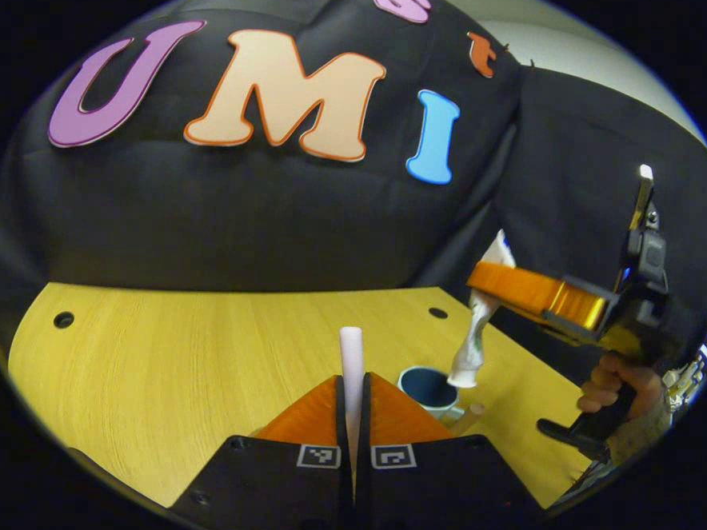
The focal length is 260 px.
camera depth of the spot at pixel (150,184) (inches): 13.4
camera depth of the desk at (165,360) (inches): 13.1
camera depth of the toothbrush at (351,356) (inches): 5.1
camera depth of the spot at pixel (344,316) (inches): 25.7
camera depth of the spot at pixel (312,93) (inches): 15.6
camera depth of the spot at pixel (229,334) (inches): 18.2
